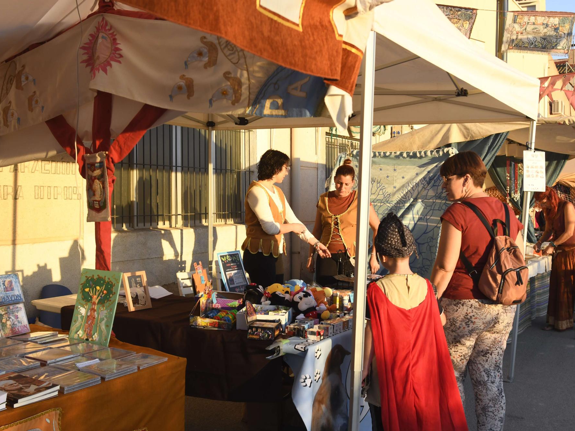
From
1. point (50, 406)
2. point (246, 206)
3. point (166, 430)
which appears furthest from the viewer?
point (246, 206)

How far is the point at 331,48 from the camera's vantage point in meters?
2.08

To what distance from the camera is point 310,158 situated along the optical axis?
29.9ft

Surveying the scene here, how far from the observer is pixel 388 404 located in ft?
7.95

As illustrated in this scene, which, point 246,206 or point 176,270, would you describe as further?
point 176,270

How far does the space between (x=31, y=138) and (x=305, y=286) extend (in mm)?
2262

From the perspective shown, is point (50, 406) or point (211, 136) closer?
point (50, 406)

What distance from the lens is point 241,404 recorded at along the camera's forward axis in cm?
401

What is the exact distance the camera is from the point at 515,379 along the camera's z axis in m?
4.90

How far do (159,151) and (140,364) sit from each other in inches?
180

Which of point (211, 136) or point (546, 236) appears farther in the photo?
point (546, 236)

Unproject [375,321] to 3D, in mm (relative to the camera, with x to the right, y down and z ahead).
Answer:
(415, 495, 2479)

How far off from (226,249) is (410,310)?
5186 mm

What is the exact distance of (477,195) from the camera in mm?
3062

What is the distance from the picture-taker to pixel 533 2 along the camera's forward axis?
81.7ft

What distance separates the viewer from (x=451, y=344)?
9.97 feet

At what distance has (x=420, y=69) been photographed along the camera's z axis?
13.2 ft

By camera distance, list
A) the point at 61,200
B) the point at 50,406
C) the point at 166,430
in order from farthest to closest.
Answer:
the point at 61,200 → the point at 166,430 → the point at 50,406

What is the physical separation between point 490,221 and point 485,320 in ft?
1.82

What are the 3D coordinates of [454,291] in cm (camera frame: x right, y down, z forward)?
(95, 43, 300)

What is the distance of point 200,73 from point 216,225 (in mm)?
4681

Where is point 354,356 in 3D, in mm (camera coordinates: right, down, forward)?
(316, 667, 2501)

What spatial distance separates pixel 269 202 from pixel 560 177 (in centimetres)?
1326
